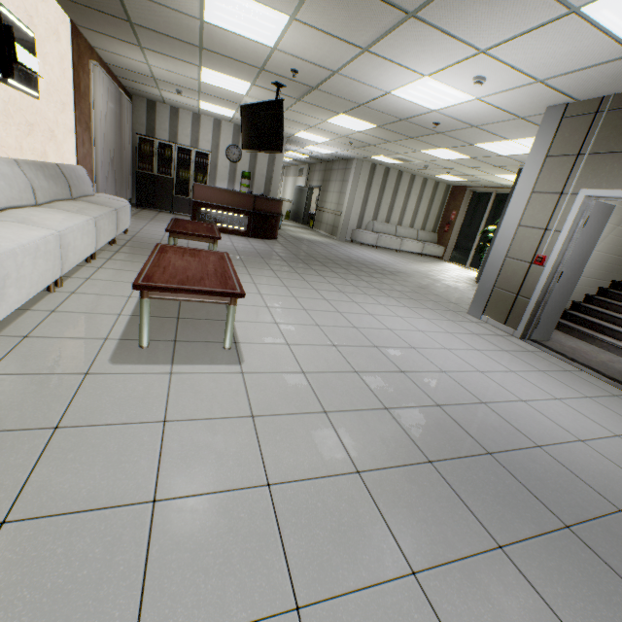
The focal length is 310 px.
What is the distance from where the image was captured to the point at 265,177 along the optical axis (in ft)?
38.3

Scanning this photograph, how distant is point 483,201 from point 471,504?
14074mm

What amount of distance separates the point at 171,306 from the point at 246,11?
3.66 m

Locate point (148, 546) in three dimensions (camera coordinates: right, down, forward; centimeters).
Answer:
(-61, 88, 117)

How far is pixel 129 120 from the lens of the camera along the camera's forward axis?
908cm

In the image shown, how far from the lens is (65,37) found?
494cm

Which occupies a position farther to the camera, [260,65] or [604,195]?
[260,65]

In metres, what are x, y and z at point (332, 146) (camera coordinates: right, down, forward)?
(0.77, -5.81, 10.97)

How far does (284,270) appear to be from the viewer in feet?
19.6

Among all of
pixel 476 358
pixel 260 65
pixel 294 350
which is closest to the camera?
pixel 294 350

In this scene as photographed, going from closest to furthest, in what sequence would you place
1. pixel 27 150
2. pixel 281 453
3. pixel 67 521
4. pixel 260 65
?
pixel 67 521, pixel 281 453, pixel 27 150, pixel 260 65

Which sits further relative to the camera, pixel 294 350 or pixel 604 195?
pixel 604 195

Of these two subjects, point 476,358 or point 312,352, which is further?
point 476,358

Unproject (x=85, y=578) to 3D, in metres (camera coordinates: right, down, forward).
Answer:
(-0.76, 0.90, 1.04)

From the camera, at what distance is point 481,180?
11461 mm

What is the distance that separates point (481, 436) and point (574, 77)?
14.3ft

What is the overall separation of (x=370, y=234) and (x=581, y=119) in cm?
899

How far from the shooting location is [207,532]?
4.12 ft

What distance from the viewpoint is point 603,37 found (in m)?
2.93

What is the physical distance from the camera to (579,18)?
109 inches

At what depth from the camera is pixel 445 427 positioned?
225 centimetres

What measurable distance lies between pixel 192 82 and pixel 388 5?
557 centimetres

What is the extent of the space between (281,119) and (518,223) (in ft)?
14.3
